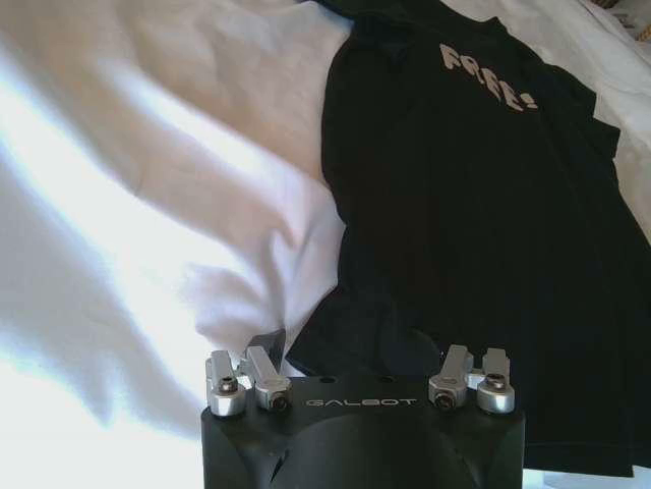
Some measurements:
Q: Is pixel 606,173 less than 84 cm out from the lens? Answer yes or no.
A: yes
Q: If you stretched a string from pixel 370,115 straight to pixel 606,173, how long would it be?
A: 35.8 cm
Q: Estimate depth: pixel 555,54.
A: 87.2 cm
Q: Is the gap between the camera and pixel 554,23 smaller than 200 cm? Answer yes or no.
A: yes
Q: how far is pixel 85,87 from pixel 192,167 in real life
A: 7.6 cm
